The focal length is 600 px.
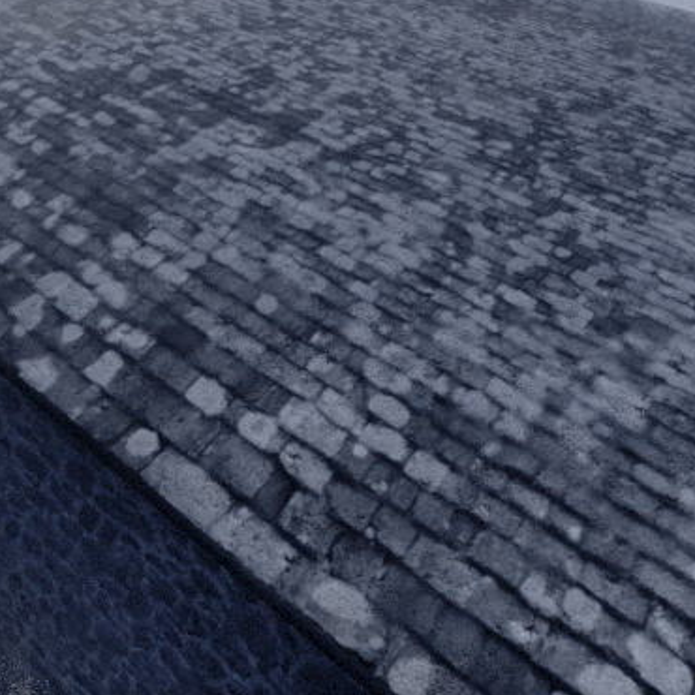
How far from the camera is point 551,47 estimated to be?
8014 millimetres

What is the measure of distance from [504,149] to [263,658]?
18.0 feet

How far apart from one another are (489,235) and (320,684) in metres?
4.03

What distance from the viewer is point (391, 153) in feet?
21.6

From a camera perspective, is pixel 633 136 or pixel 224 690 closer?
pixel 224 690

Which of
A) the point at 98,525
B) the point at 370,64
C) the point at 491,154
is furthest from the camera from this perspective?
the point at 370,64

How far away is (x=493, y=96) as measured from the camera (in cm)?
729

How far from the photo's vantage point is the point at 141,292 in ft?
17.8

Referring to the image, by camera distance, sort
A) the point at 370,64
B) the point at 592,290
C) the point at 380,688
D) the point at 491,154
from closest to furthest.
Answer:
1. the point at 380,688
2. the point at 592,290
3. the point at 491,154
4. the point at 370,64

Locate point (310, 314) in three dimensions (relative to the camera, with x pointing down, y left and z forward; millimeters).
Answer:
(-316, 336, 5298)

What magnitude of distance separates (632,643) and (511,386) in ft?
6.11

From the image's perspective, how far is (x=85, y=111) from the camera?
700 cm

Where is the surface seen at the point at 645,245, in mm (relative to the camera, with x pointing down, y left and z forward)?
(-1004, -2818, 5785)

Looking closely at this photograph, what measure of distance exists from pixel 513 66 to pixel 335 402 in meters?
5.53

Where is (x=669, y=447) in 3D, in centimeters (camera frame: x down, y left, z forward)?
(72, -238, 465)

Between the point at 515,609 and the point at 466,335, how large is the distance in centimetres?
212

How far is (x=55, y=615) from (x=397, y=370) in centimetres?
367

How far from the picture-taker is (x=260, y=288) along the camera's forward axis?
215 inches

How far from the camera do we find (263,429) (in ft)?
15.4

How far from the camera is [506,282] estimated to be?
550cm

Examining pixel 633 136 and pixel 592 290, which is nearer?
pixel 592 290

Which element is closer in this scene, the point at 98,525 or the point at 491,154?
the point at 98,525

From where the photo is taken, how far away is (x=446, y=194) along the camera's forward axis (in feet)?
20.3
